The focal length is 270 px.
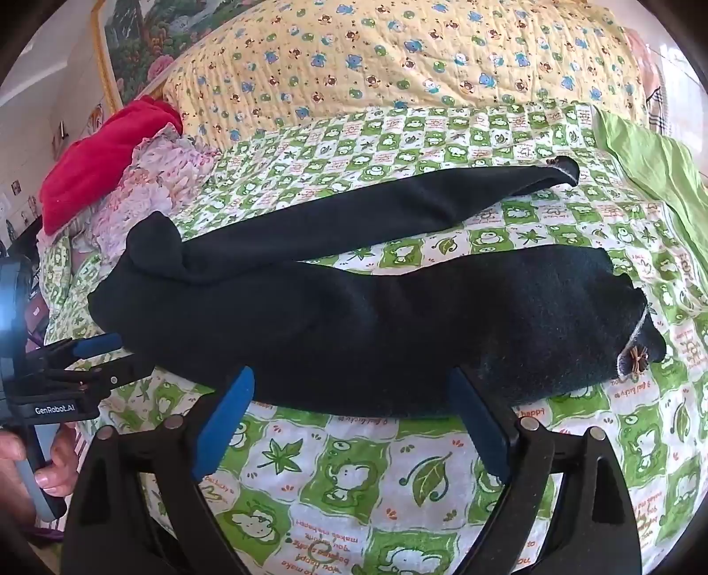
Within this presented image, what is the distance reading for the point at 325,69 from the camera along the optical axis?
440 mm

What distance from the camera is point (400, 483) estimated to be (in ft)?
0.35

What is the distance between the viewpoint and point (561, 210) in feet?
0.71

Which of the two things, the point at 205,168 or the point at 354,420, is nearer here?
the point at 354,420

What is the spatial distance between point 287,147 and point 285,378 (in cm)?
49.5

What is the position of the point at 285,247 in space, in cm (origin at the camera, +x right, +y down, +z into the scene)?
(-7.0, -4.7, 27.9)

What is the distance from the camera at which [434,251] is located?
23.5 centimetres

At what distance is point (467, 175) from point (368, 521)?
307 millimetres

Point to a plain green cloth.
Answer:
[654,168]

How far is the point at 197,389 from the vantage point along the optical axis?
0.546ft

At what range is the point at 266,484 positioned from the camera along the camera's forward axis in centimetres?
12.0

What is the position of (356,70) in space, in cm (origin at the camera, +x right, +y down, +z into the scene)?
(1.1, -46.0, 43.0)

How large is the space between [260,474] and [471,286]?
175mm

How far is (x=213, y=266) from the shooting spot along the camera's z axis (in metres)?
0.26

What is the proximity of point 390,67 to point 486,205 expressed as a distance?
405mm

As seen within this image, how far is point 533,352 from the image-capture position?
120 millimetres

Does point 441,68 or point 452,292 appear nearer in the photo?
point 452,292

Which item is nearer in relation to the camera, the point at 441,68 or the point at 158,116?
the point at 441,68
